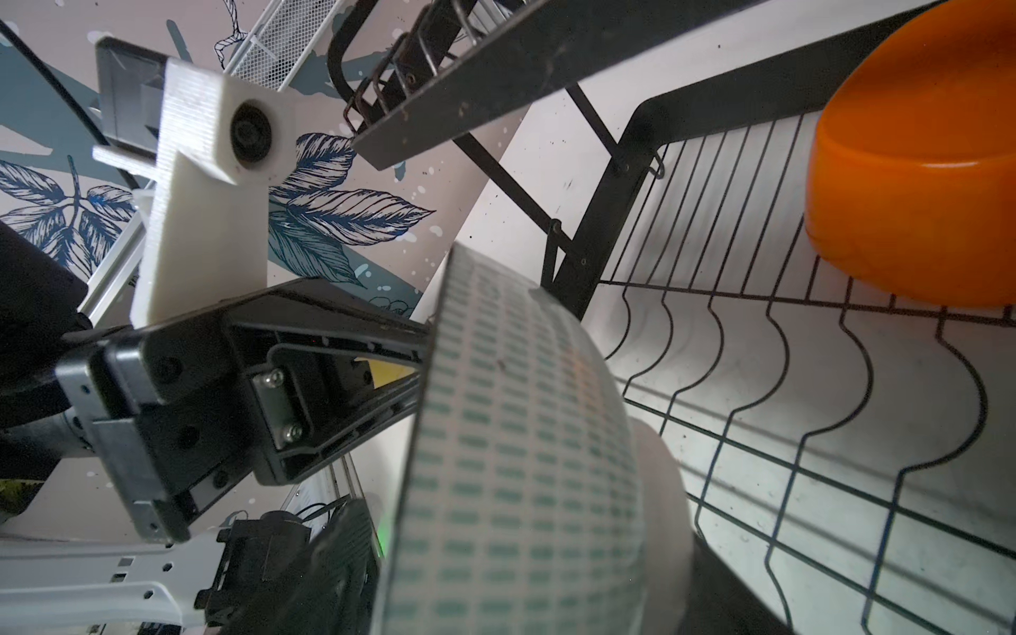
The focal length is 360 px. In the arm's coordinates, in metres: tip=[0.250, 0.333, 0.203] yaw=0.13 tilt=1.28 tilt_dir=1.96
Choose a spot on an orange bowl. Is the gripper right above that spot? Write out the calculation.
Orange bowl: at (912, 170)
Where the gripper would land: (706, 577)
Error right in the picture ≈ 0.146 m
Error up in the picture ≈ 0.107 m
Picture right, in the arm's axes = (cos(yaw), sin(yaw)) = (cos(0.13), sin(0.13)) = (0.992, 0.130)
Picture up, in the arm's axes = (-sin(yaw), cos(yaw)) = (-0.130, 0.992)
Move = error right × picture right + error up × picture up = 0.146 × (0.992, 0.130) + 0.107 × (-0.130, 0.992) = (0.131, 0.125) m
Goal = tip + move = (0.250, 0.333) + (0.131, 0.125) = (0.381, 0.458) m
Length of the move = √(0.131² + 0.125²) = 0.181 m
Lined up (within 0.02 m)? 0.181 ≥ 0.02, so no
